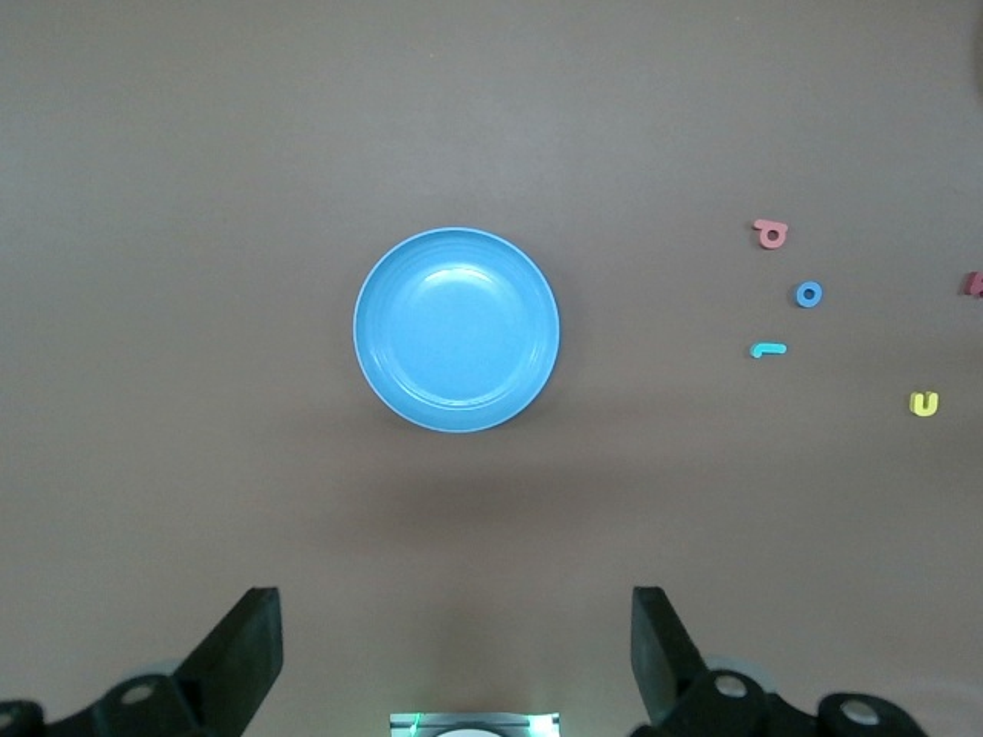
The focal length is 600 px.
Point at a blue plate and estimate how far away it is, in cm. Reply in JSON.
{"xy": [455, 307], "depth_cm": 58.5}
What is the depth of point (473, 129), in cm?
56.0
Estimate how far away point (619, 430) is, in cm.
61.3
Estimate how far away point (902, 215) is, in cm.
57.0
